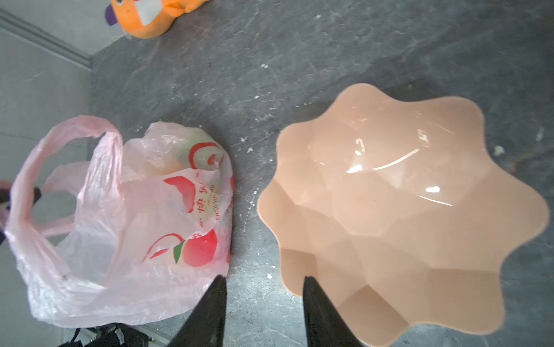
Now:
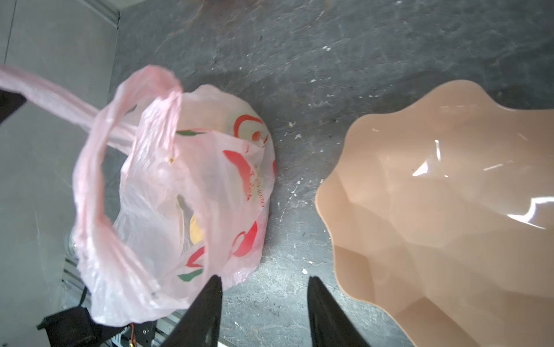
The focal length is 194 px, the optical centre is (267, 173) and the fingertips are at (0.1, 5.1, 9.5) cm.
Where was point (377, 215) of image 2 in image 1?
[322, 214]
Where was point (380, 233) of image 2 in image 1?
[326, 230]
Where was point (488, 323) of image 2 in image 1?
[416, 301]
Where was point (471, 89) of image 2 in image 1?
[368, 90]
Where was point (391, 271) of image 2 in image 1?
[336, 264]
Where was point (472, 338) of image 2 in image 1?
[402, 317]
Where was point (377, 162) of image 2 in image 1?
[313, 165]
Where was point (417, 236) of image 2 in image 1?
[359, 228]
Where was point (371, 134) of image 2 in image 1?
[298, 142]
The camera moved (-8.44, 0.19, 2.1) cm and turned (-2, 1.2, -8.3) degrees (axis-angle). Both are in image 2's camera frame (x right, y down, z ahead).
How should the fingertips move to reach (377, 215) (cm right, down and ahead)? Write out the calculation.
Same point in image 1: (322, 214)
Lens distortion: small
Without the rotation = (322, 214) rotated by (2, -1.2, 8.3) degrees = (311, 214)
Parallax in x = 311 - 377 = -66 px
Pixels from centre = 311 - 267 = 44 px
Depth = (focal length * move right - pixels from centre * move ahead) / parallax = (194 * (-8.44) - 44 * 2.1) / (-66) = (-1637.36 - 92.4) / (-66) = -1729.76 / (-66) = 26.2 cm
Right of the camera ~ 14.9 cm
Down from the camera ~ 5.3 cm
From the fingertips = (right, down, depth) - fingertips = (14.9, 5.3, 26.2) - (0.1, 5.1, 9.5) = (14.8, 0.2, 16.7) cm
Is that point where the fingertips would close? no
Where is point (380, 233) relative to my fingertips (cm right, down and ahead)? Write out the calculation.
Same point in image 1: (326, 230)
Lens distortion: small
Without the rotation = (326, 230) rotated by (2, -1.2, 8.3) degrees = (313, 230)
Parallax in x = 313 - 380 = -67 px
Pixels from centre = 313 - 267 = 46 px
Depth = (focal length * move right - pixels from centre * move ahead) / parallax = (194 * (-8.44) - 46 * 2.1) / (-67) = (-1637.36 - 96.6) / (-67) = -1733.96 / (-67) = 25.9 cm
Right of the camera ~ 15.0 cm
Down from the camera ~ 7.5 cm
From the fingertips = (right, down, depth) - fingertips = (15.0, 7.5, 25.9) - (0.1, 5.1, 9.5) = (14.9, 2.4, 16.4) cm
Is that point where the fingertips would close? no
